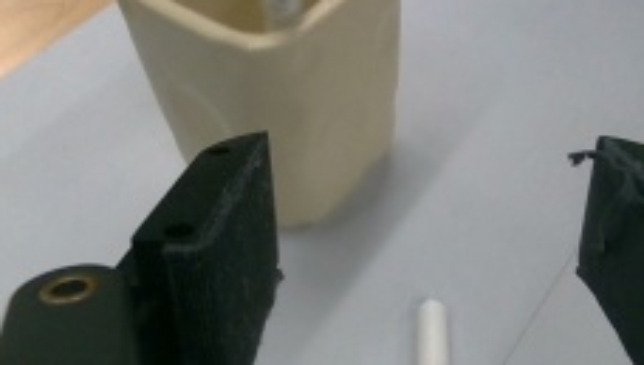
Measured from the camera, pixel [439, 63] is 0.339m away.
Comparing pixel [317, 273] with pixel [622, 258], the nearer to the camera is pixel [622, 258].
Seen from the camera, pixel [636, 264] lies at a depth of 0.090m.
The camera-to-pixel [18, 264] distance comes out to 0.281m.
